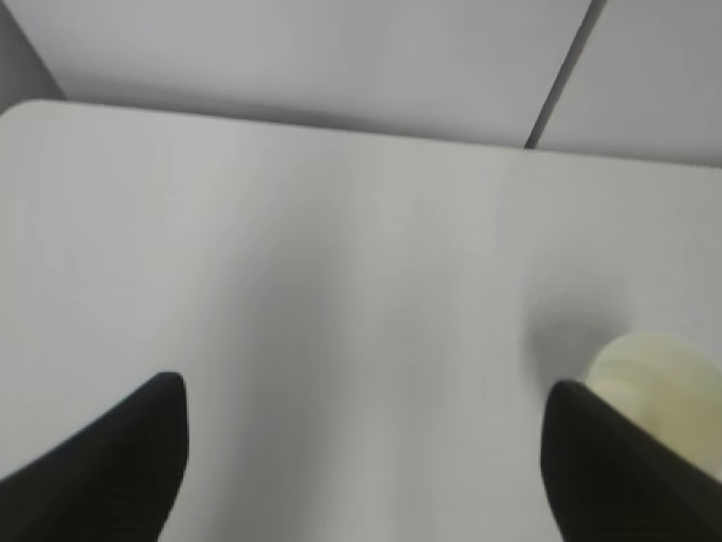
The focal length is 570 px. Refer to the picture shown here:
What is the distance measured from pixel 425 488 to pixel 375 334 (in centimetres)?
9.5

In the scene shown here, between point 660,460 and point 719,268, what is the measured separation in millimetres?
362

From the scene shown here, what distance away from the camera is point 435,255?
0.39 m

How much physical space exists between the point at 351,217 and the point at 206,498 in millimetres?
198

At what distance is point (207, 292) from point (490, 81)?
0.24 metres

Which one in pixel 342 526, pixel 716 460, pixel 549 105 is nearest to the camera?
pixel 716 460

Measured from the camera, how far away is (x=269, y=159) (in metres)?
0.42

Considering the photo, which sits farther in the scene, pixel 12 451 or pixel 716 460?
pixel 12 451

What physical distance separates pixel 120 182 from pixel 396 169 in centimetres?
20.0

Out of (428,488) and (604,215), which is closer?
(428,488)

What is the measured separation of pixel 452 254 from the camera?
0.40 meters

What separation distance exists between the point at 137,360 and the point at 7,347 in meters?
0.08

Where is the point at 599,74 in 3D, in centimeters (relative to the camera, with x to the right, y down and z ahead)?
(15.7, -13.0, 37.7)

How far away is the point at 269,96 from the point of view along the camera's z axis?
1.443 feet

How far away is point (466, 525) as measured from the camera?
32.7 cm

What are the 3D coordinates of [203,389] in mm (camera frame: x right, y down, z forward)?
(-96, 72, 355)

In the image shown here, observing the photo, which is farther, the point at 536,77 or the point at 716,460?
the point at 536,77

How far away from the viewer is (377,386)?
1.170 ft

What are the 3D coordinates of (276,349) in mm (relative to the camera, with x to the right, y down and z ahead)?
(-54, 50, 365)

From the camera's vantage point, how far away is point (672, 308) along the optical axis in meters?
0.38

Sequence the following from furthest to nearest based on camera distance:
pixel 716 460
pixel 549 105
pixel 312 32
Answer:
1. pixel 549 105
2. pixel 312 32
3. pixel 716 460

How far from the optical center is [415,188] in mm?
417

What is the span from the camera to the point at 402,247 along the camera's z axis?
0.40 m
